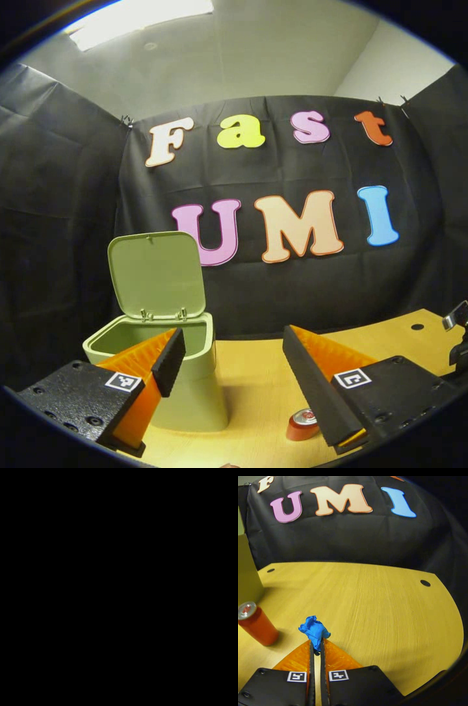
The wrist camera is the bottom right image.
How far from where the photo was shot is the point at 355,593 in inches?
14.43

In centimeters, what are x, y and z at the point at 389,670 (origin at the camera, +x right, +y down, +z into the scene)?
(9.1, 16.2, 16.2)

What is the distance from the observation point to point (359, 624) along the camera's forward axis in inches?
10.30

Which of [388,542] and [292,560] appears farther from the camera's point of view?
[292,560]

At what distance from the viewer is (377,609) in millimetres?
308

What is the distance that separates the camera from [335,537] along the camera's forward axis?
0.676m

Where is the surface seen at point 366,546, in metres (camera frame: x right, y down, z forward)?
(0.106, -0.315, 0.681)

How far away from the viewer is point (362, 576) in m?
0.471

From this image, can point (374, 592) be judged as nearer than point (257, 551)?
Yes

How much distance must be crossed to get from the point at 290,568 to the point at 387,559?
594 millimetres

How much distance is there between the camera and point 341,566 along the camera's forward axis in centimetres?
57.6

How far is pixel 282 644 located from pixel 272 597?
228mm

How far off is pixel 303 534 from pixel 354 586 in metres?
0.613

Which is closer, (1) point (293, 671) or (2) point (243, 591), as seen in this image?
(1) point (293, 671)

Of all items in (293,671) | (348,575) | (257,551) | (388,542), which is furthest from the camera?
(257,551)

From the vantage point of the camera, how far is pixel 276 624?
0.234m

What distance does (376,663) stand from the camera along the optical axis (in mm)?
177

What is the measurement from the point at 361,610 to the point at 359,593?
8.4 cm

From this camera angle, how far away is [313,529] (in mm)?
652

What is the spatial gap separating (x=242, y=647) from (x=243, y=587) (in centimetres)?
21.2

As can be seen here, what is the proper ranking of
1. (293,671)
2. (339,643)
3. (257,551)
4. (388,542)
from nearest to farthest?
1. (293,671)
2. (339,643)
3. (388,542)
4. (257,551)

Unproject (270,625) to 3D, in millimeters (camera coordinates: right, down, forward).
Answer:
(-164, 80, 179)

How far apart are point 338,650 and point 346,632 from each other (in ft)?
0.441
